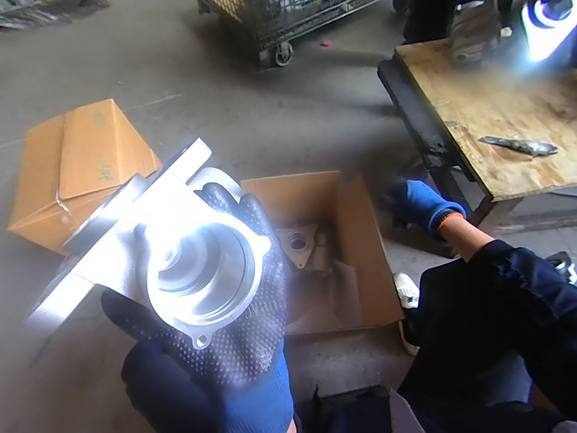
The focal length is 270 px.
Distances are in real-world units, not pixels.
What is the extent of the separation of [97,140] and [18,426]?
832mm

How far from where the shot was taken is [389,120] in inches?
44.22

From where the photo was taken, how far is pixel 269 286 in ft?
0.68

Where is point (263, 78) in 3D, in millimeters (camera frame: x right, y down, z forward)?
(-144, -785, 1529)

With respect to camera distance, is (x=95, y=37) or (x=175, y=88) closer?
(x=175, y=88)

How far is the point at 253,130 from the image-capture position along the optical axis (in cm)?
128.1

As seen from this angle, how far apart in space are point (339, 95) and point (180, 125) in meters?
0.84

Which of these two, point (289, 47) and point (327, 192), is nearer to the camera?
point (327, 192)

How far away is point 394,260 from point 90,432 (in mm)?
1012

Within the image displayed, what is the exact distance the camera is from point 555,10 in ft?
1.84

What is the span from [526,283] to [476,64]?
20.08 inches

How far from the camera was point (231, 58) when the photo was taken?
1.61m

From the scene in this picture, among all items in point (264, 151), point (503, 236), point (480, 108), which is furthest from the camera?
point (264, 151)

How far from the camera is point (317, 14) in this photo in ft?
4.52

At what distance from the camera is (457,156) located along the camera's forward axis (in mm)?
515

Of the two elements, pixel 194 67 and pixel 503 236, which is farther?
pixel 194 67

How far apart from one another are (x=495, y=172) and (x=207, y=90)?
145.0cm

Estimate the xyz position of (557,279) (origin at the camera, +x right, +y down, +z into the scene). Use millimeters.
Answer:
(340, 80, 340)

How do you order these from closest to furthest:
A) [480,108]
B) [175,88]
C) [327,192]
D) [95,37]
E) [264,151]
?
[480,108] → [327,192] → [264,151] → [175,88] → [95,37]

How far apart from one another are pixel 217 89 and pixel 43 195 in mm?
1107

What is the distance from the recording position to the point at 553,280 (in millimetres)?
338

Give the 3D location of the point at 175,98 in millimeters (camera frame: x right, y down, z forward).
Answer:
(-628, -653, 1493)

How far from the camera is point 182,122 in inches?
55.54
